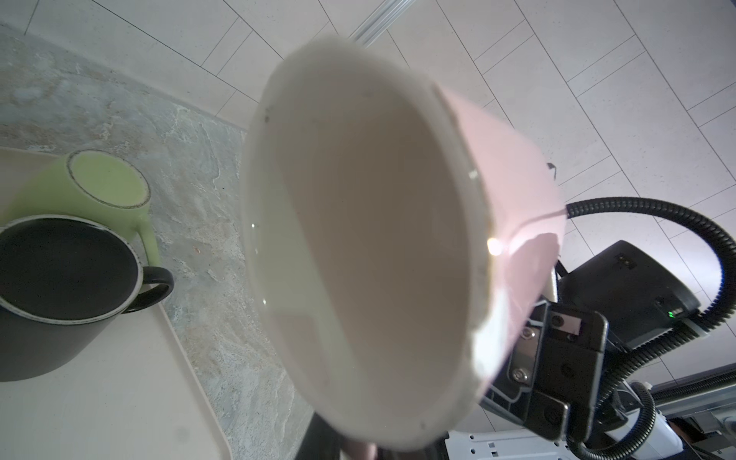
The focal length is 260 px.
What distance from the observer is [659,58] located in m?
0.520

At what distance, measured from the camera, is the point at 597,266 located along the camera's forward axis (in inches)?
7.45

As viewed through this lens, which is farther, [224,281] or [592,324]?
[224,281]

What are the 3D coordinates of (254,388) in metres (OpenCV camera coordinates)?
(-0.139, 0.185, 0.356)

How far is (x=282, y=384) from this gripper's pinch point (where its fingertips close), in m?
0.355

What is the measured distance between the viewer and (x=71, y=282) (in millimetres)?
173

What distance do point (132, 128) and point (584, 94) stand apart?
0.873 meters

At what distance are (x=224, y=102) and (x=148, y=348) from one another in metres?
0.557

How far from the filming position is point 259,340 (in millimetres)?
401

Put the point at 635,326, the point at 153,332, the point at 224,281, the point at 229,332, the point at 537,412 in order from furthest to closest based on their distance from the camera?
the point at 224,281, the point at 229,332, the point at 153,332, the point at 635,326, the point at 537,412

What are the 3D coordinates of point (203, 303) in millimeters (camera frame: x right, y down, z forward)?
(-209, 75, 355)

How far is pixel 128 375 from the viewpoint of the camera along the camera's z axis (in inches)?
9.84

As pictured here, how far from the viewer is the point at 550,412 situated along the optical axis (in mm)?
130

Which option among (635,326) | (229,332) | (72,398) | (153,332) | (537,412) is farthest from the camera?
(229,332)

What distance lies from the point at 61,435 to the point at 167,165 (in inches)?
13.84

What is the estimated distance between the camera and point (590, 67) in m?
0.553

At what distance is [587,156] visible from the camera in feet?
1.871

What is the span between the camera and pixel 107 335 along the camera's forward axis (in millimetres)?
251

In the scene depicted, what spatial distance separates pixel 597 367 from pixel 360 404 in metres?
0.136

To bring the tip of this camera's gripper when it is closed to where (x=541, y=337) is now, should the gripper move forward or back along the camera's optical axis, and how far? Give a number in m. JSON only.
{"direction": "forward", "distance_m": 0.050}

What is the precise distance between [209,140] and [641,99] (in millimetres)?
908

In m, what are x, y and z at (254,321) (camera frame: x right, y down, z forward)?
(-0.161, 0.114, 0.413)

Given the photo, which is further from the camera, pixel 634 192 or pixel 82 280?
pixel 634 192

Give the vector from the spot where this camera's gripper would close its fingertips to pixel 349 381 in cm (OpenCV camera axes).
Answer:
(-0.1, -1.1, -1.3)

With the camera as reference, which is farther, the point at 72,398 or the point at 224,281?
the point at 224,281

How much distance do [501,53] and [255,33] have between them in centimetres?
54.9

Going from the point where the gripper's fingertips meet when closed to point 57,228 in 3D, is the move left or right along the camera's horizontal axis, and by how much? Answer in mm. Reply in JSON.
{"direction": "left", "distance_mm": 209}
